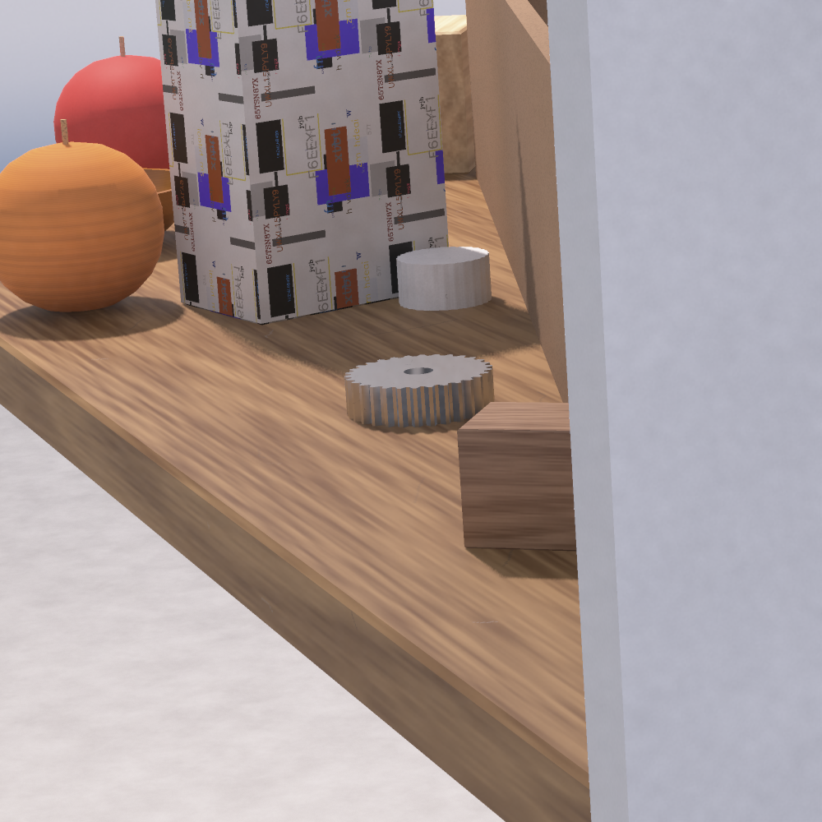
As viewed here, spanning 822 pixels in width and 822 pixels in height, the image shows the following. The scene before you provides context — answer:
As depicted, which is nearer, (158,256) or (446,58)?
(158,256)

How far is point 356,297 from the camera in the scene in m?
1.214

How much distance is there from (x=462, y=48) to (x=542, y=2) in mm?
48

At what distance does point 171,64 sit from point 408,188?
0.108 m

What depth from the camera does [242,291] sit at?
1.199 metres

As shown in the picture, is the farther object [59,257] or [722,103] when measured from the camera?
[59,257]

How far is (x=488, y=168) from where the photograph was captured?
4.569ft

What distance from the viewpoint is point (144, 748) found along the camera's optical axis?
326.7cm

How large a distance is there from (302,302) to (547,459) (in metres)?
0.361

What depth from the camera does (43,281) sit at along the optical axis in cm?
121.3

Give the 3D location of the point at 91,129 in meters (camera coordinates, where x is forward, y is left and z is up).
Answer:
(1.489, 0.159, 0.140)

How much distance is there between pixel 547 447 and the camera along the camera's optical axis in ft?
2.796

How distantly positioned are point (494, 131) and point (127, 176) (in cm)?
18.7

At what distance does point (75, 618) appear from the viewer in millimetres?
3748

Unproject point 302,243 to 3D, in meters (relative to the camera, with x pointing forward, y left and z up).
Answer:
(1.196, 0.043, 0.067)

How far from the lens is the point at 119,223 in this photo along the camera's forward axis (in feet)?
3.970

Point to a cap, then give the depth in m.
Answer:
[444, 278], 1.194 m
